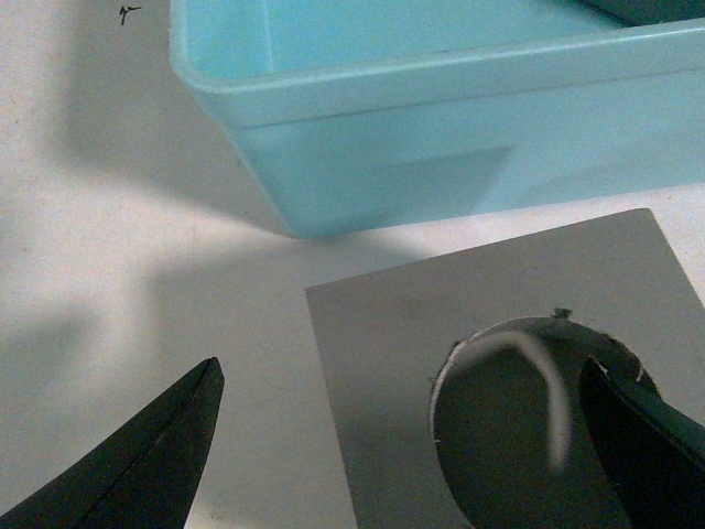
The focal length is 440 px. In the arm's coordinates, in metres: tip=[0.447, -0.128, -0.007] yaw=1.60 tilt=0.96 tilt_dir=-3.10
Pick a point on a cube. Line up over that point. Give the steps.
Cube: at (386, 353)
Where the gripper would land: (390, 363)
Gap right in the image ~ -0.001 m
Gap up in the image ~ 0.001 m
Image right, in the arm's axes = (cos(yaw), sin(yaw)) = (cos(1.60), sin(1.60)) = (-0.029, 1.000)
Image up, in the arm's axes = (-sin(yaw), cos(yaw)) = (-1.000, -0.029)
Move = gap right * image right + gap up * image up = -0.001 * (-0.029, 1.000) + 0.001 * (-1.000, -0.029) = (-0.001, -0.001) m
Goal = tip + move = (0.447, -0.128) + (-0.001, -0.001) = (0.446, -0.129) m
Length of the move = sqrt((-0.001)**2 + (-0.001)**2) = 0.001 m
Already lined up (within 0.02 m)? 0.001 < 0.02, so yes
